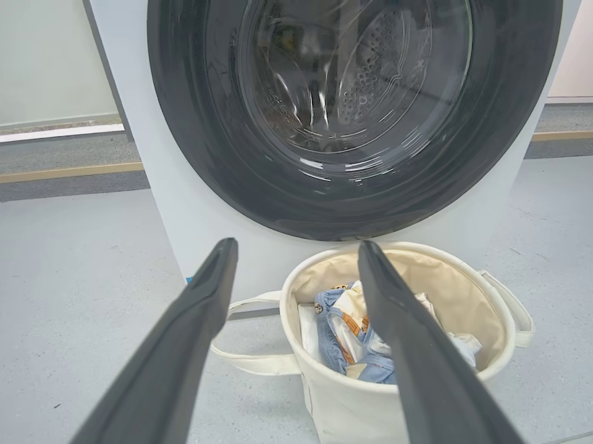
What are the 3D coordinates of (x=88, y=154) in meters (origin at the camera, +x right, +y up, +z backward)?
(-0.845, 0.273, -1.247)

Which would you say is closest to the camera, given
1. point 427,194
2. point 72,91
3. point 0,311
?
point 427,194

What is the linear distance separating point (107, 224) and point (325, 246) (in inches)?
32.61

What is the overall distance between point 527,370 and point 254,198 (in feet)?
1.931

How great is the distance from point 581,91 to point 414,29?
63.16 inches

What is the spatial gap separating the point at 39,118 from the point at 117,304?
989 millimetres

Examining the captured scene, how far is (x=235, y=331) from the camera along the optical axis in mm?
658

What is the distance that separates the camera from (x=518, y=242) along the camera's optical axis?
83.6cm

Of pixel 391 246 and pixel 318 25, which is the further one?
pixel 391 246

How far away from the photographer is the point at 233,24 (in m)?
0.352

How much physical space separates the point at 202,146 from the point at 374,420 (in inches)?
16.07

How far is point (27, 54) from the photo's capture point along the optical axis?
1085 mm

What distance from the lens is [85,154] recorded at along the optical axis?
1.247 metres

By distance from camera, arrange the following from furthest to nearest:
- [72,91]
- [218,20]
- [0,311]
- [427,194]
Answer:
[72,91] > [0,311] > [427,194] > [218,20]

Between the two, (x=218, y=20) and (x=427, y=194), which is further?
(x=427, y=194)

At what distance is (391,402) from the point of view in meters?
0.345

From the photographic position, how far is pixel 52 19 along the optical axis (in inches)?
40.63

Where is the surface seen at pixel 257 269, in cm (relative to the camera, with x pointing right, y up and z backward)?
(-7.3, -9.0, -58.2)

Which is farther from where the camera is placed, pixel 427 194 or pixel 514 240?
pixel 514 240

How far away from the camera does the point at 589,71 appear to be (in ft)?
4.296

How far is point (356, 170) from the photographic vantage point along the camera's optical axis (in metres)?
0.484

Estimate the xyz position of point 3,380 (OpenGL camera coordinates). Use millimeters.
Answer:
(-578, -313, -598)

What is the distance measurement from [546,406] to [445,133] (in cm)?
49.7
